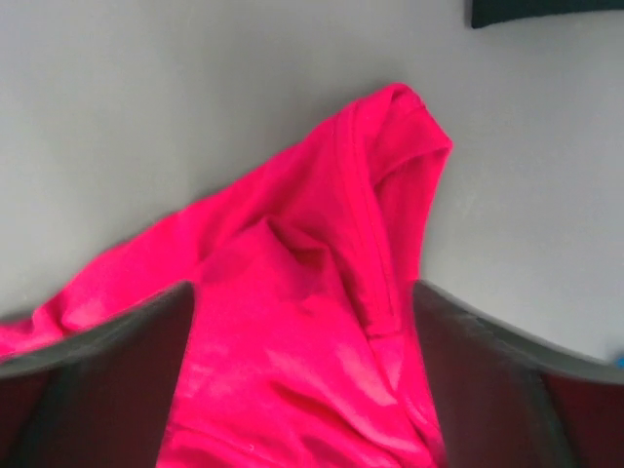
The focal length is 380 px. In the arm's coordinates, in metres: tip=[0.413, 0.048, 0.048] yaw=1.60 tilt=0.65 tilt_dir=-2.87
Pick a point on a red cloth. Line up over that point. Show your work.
Red cloth: pixel (302, 374)
Spot straight below the gripper: (302, 288)
Gap right in the image ≈ -0.004 m
Gap up in the image ≈ -0.052 m
Image right, in the arm's axes = (cos(yaw), sin(yaw)) = (cos(1.60), sin(1.60)) = (-0.029, 1.000)
Image up, in the arm's axes = (-sin(yaw), cos(yaw)) = (-1.000, -0.029)
Move = gap right · image right + gap up · image up = -0.004 · (-0.029, 1.000) + (-0.052) · (-1.000, -0.029) = (0.052, -0.002) m
Target = tip + move = (0.413, 0.048) + (0.052, -0.002) = (0.465, 0.046) m
Distance to move = √(0.052² + (-0.002)²) = 0.052 m
Lined up before moving (within 0.02 m)? 0.052 ≥ 0.02, so no
